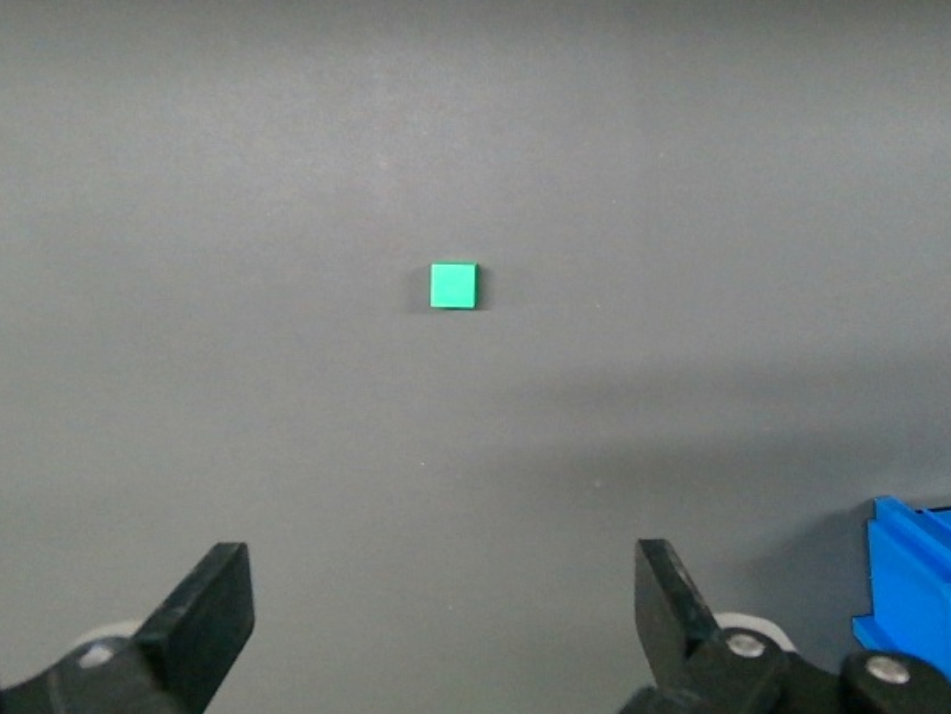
Hit the blue bin at pixel (948,609) sideways toward the nearest side edge of the frame. Which way is that, left or right?
Right

Starting from the centre of the picture, which direction leads toward the blue bin at pixel (948,609), right or left?
Right

